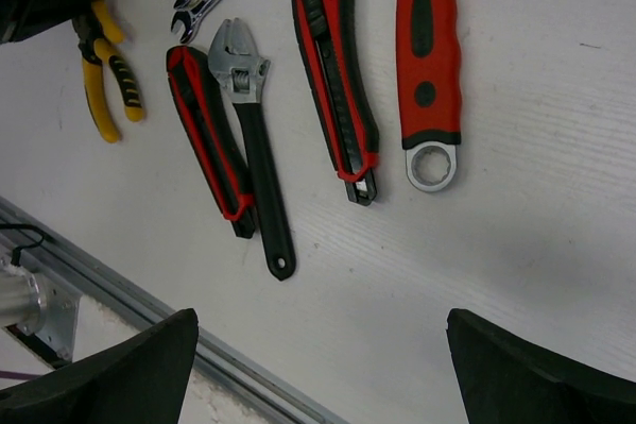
Prompt: Can you tell how far the red-and-black utility knife at column 324, row 17 is from the camera? I need it in mm. Roughly is fine.
Response: 252

Prompt: Estimate how far the red-and-black utility knife at column 324, row 17 sits to the left or right of the gripper tips. I need it in mm. Roughly is fine.
Response: 3 right

Prompt: Is the pliers at column 98, row 30 further left than the gripper is? (Y/N)
Response: Y.

